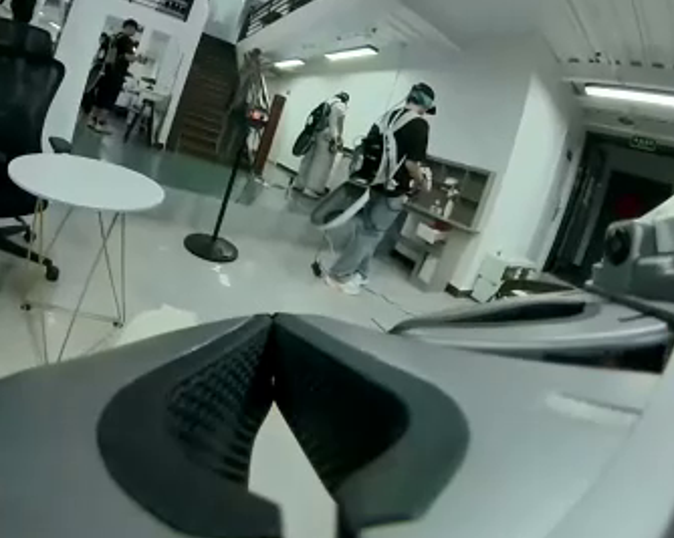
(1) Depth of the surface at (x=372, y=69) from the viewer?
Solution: 4.16 metres.
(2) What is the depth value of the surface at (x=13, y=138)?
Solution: 0.81 metres.
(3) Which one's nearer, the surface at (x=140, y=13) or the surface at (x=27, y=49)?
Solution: The surface at (x=27, y=49).
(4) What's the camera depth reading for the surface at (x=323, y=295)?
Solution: 2.27 metres.
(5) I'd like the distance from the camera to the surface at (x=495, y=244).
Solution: 3.33 metres.
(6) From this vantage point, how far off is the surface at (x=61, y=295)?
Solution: 1.06 metres.
